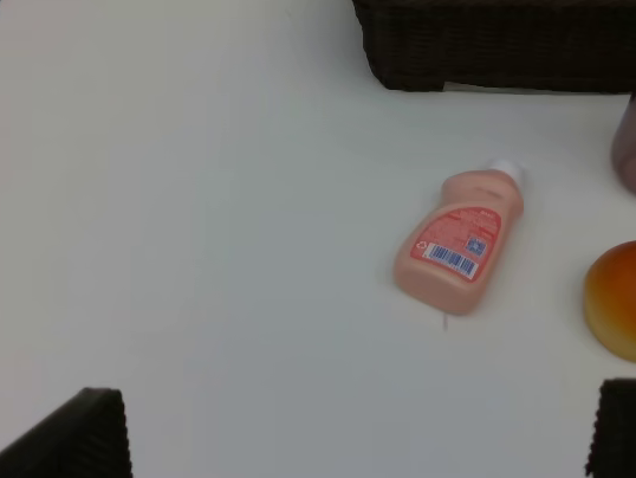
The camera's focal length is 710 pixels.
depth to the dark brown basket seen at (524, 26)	476 mm
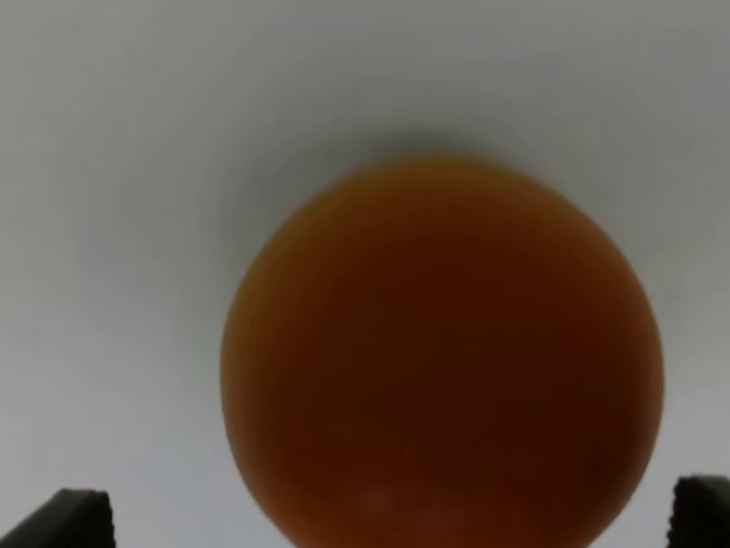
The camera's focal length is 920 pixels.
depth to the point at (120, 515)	168 mm
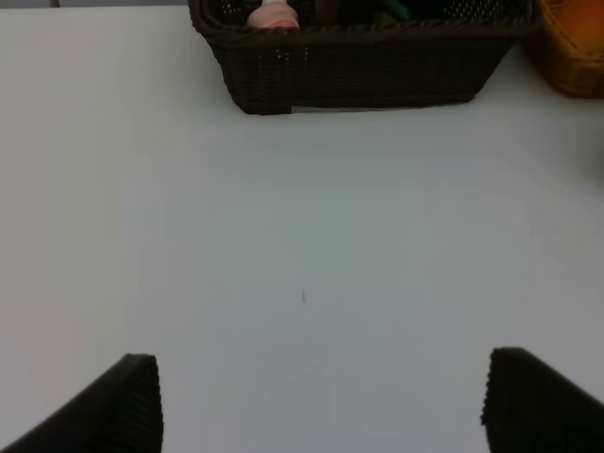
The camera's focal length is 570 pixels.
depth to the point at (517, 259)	479 mm
